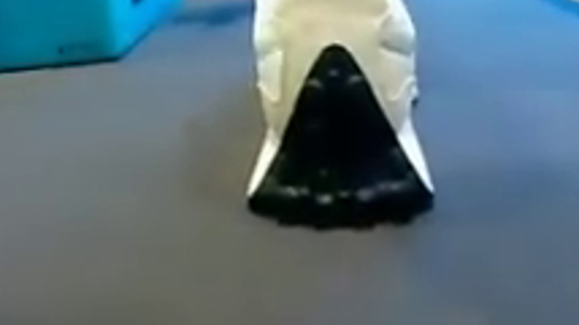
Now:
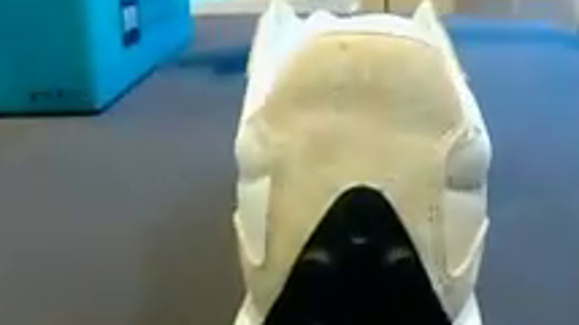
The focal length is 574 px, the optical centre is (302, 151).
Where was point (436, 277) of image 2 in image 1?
[386, 102]
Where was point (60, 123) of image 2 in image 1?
[86, 71]
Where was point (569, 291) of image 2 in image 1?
[491, 146]
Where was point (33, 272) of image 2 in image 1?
[102, 160]
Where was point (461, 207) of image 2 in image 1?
[398, 63]
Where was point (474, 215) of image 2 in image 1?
[408, 71]
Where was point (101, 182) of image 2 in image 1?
[136, 104]
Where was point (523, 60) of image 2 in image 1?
[472, 3]
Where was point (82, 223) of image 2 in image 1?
[130, 129]
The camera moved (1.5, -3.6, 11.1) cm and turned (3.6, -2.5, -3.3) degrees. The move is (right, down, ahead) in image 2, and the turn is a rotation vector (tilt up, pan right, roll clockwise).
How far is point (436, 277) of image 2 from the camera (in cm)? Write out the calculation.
Match in image 1: (386, 102)
Lens distortion: small
With the camera's turn undone = (386, 102) rotated by (-3.6, 2.5, 3.3) degrees = (413, 144)
Parallax in y = 144 - 277 = -133 px
Pixels from centre = 144 - 151 = -7 px
Depth = (focal length * move down - pixels from centre * move ahead) / parallax = (574 * (-3.6) - (-7) * 11.1) / (-133) = (-2066.4 - (-77.7)) / (-133) = -1988.7 / (-133) = 15.0 cm
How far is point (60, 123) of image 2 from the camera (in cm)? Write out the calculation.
Match in image 1: (86, 71)
Lens distortion: too large to triangulate
Depth ≈ 46.9 cm
